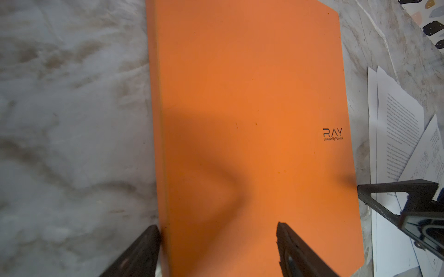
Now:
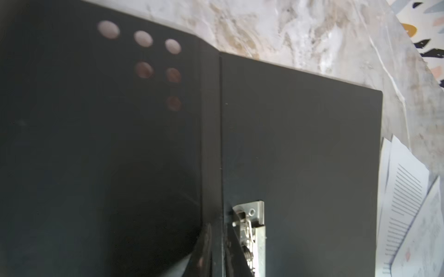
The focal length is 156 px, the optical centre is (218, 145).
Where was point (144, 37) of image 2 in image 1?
out of view
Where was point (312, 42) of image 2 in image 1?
out of view
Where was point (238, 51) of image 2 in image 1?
out of view
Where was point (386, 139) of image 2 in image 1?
[370, 68]
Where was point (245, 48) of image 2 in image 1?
out of view
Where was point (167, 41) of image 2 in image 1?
out of view
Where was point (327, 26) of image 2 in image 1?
out of view
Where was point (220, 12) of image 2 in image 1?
out of view
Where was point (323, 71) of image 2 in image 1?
out of view
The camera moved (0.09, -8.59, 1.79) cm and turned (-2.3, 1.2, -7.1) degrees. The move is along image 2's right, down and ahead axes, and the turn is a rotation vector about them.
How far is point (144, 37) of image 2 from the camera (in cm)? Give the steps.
Same point in image 1: out of view, so can't triangulate
Depth ≈ 8.5 cm
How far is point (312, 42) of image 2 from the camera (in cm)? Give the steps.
Same point in image 1: out of view, so can't triangulate
Depth ≈ 15.5 cm
